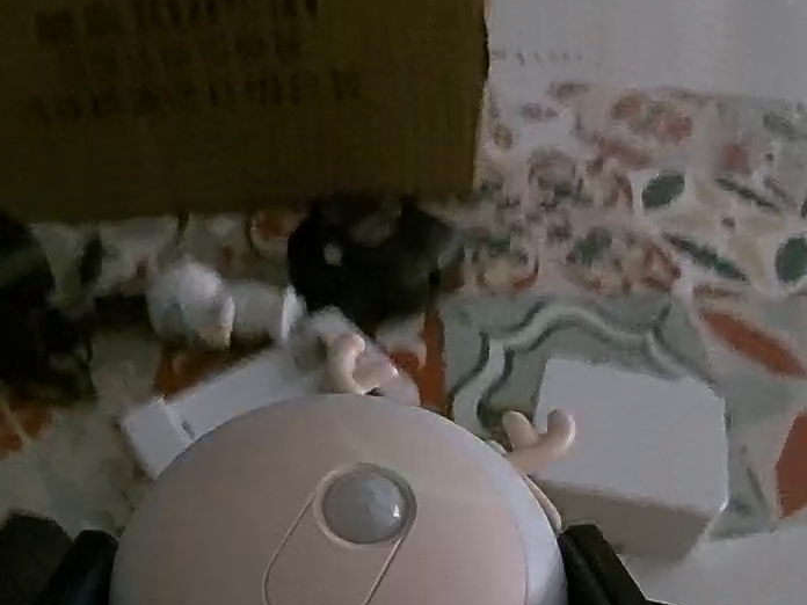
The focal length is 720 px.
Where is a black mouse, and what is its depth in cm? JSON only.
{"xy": [371, 254], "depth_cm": 22.7}
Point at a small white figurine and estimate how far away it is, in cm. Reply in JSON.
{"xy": [198, 300], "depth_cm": 21.8}
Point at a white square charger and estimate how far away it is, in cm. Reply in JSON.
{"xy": [632, 467], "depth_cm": 16.5}
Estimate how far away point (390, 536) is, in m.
0.093
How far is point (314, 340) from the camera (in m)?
0.216
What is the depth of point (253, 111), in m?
0.252
